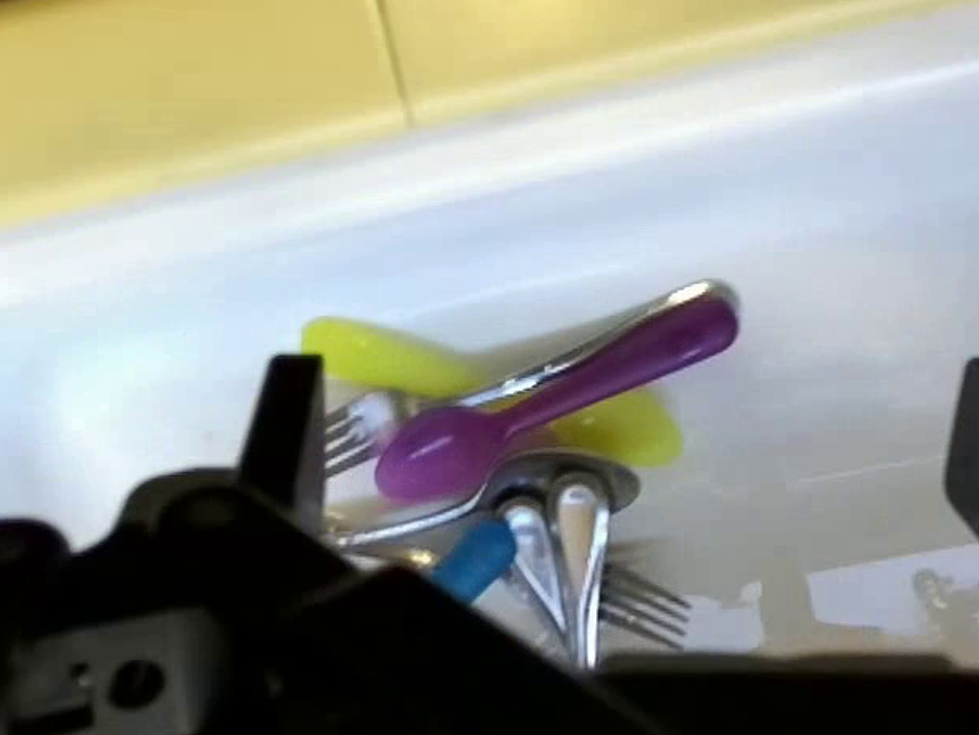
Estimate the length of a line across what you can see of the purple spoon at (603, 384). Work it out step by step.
Physical size ≈ 15.7 cm
Opposite edges: (376, 480), (738, 329)
Size in pixels = √((738 − 376)² + (480 − 329)²) = 392 px
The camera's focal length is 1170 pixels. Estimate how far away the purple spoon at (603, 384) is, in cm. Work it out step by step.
Distance = focal length × physical size / size in pixels = 1170 × 15.7 / 392 = 46.9 cm
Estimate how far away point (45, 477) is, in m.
0.49
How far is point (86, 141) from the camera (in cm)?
29.6
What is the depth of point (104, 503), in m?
0.50
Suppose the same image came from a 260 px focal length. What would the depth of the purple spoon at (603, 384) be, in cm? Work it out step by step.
Distance = focal length × physical size / size in pixels = 260 × 15.7 / 392 = 10.4 cm
